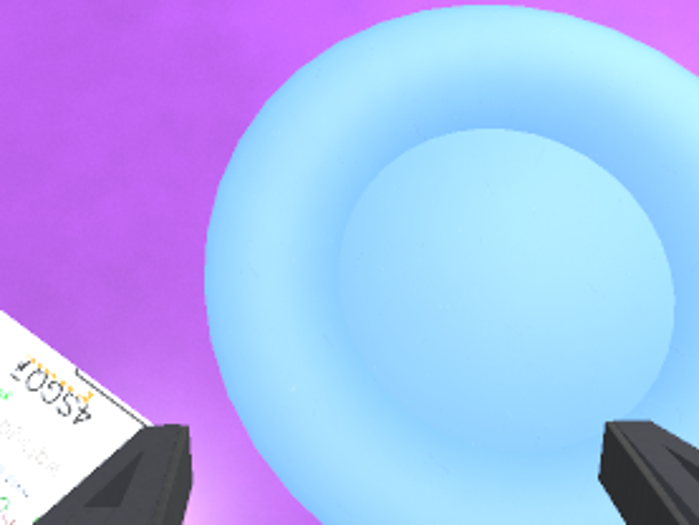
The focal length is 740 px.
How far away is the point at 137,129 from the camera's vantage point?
0.221 metres

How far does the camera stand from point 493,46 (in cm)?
22.7

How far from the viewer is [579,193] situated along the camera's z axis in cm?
22.3

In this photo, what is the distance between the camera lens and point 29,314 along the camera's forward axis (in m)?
0.200

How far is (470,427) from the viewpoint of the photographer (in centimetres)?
19.9
